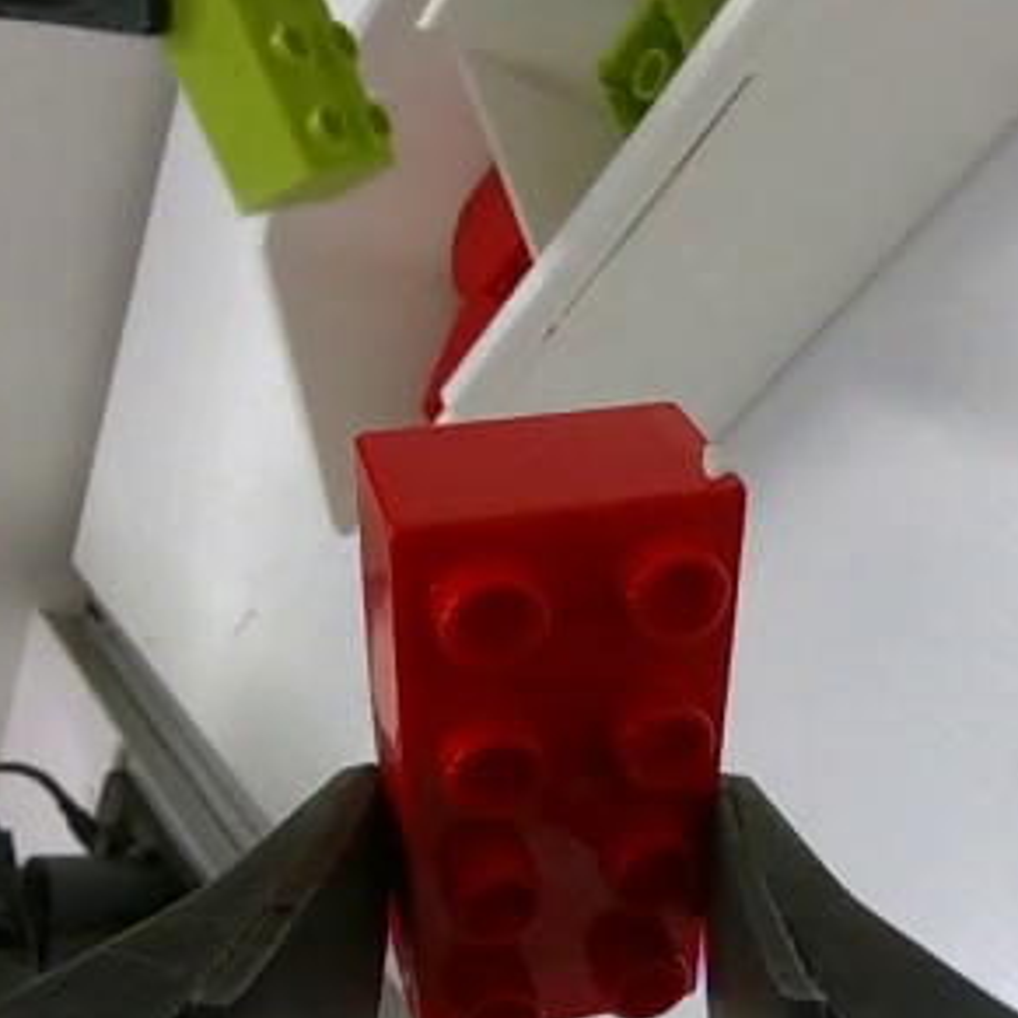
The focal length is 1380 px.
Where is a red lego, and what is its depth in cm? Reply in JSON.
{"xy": [550, 557], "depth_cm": 11.6}
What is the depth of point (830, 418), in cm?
36.8
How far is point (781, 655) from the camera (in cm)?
37.3
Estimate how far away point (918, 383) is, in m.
0.345
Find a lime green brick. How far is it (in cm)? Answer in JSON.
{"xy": [264, 57], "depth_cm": 25.7}
